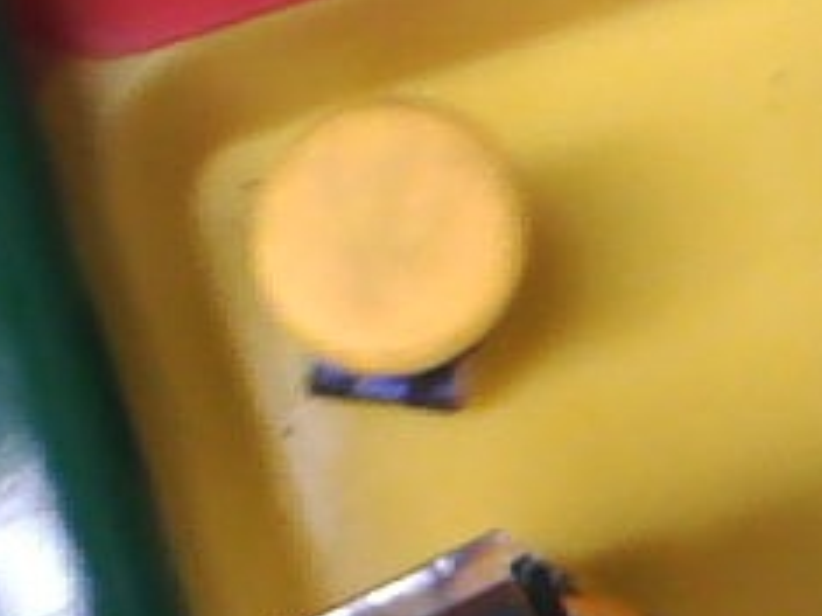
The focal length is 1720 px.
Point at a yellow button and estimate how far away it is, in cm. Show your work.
Pixel: (386, 222)
Opposite edges: (293, 335), (484, 145)
Apparent size = √((484 − 293)² + (335 − 145)²) = 269 px
Real size ≈ 3.7 cm
Depth = focal length × real size / apparent size = 1720 × 3.7 / 269 = 23.7 cm
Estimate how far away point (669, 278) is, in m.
0.311
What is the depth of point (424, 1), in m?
0.296
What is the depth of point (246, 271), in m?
0.312
